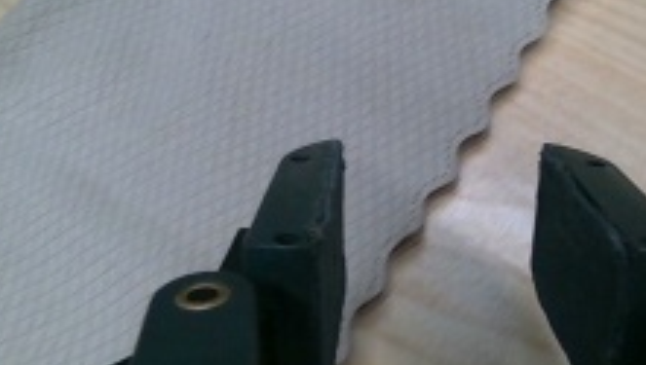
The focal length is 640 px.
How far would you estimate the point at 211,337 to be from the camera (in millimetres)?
63

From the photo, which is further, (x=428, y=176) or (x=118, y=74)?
(x=118, y=74)

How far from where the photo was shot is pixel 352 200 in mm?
132

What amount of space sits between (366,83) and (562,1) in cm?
5.1

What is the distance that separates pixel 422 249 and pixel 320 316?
0.055 metres

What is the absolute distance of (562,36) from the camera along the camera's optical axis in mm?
141

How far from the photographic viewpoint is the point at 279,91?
149 millimetres

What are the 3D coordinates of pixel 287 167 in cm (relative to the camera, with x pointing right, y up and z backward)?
(-0.5, 0.2, -8.9)

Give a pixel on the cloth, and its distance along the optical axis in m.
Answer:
(209, 45), 0.160 m

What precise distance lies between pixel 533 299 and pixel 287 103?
0.069m

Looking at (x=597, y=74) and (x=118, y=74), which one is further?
(x=118, y=74)

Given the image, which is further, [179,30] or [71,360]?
[179,30]

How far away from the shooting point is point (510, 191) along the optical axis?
0.413 ft

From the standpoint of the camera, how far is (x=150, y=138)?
0.492 feet

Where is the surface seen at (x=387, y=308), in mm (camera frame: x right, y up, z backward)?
(12, -24, -120)

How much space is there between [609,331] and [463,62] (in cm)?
8.5

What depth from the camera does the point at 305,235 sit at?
7.2cm

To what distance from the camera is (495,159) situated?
0.426ft
